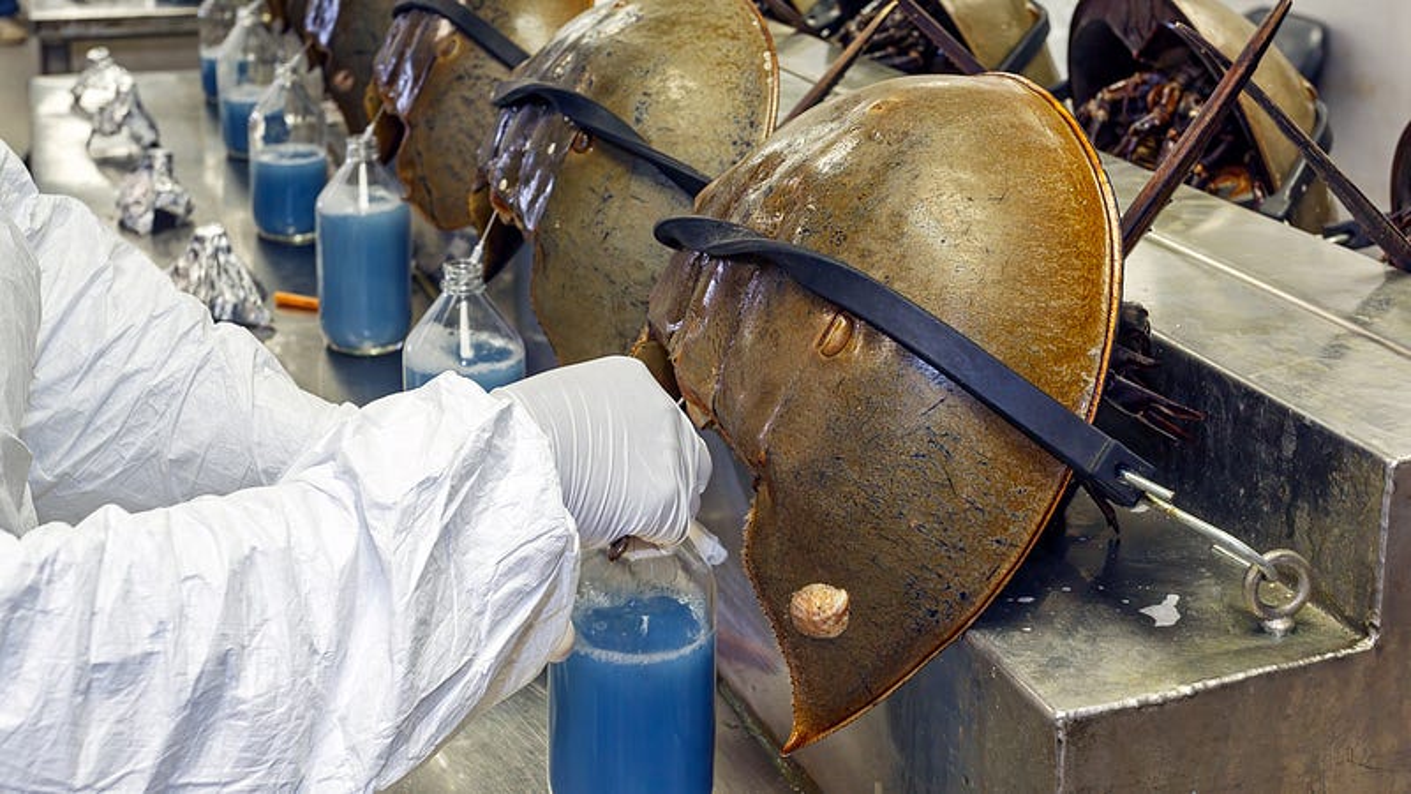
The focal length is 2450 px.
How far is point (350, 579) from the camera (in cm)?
101.1
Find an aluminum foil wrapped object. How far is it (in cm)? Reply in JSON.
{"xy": [219, 279], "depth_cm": 169.4}
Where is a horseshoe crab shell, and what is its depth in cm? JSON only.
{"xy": [875, 403], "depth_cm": 102.5}
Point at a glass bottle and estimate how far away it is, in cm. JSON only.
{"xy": [364, 254], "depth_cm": 162.5}
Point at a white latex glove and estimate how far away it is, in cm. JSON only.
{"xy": [618, 449], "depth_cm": 110.7}
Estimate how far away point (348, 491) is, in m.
1.029
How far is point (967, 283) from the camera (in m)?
1.018
